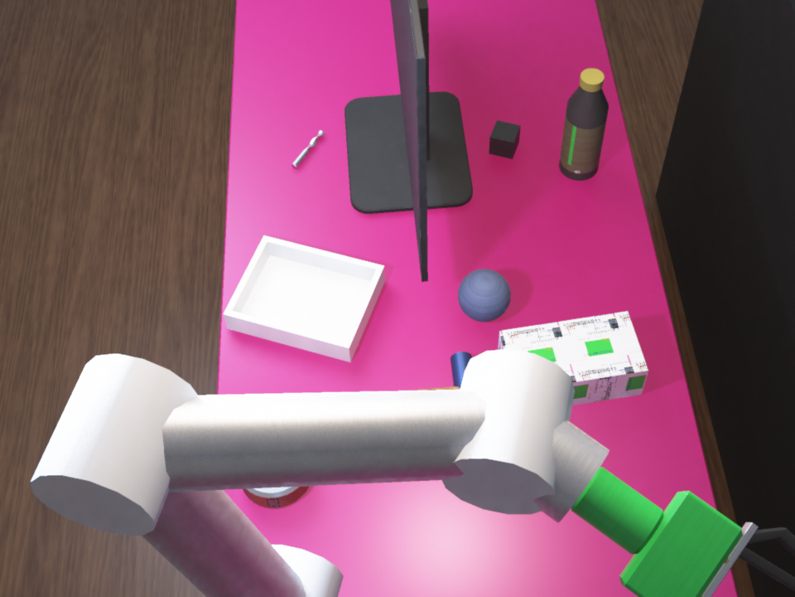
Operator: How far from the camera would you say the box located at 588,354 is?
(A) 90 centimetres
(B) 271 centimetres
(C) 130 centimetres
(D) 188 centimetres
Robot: (C)
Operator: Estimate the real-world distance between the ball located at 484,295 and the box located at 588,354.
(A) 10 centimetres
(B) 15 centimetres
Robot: (B)
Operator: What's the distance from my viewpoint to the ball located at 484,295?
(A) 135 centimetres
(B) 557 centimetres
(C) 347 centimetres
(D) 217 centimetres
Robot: (A)
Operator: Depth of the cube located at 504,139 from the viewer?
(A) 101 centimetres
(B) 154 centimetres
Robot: (B)
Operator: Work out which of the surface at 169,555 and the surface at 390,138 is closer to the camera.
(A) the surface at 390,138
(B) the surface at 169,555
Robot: (B)
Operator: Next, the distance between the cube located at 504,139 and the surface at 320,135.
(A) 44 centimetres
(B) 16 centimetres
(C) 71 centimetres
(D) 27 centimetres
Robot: (D)
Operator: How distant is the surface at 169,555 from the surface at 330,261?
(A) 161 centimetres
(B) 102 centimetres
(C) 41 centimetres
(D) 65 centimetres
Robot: (D)
